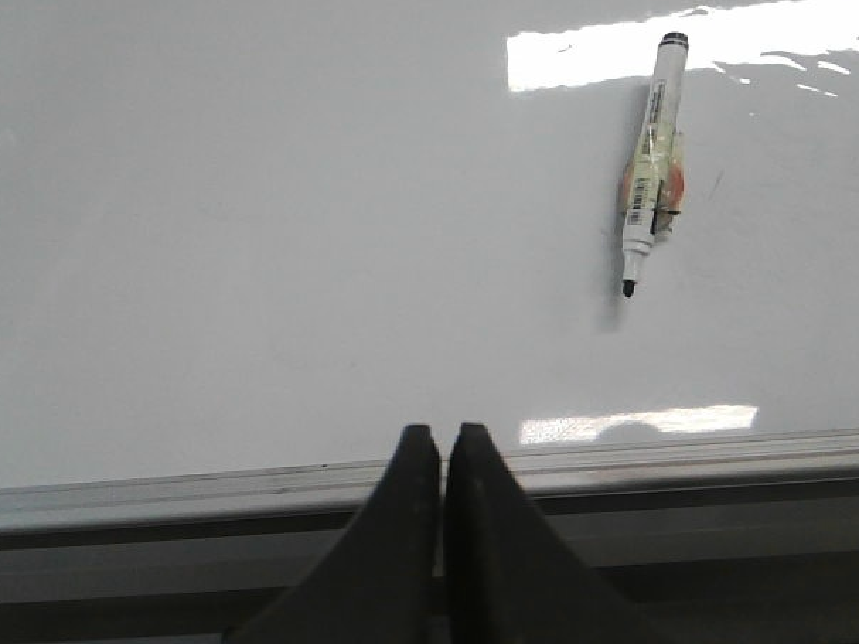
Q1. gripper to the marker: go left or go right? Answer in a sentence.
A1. I'm going with right.

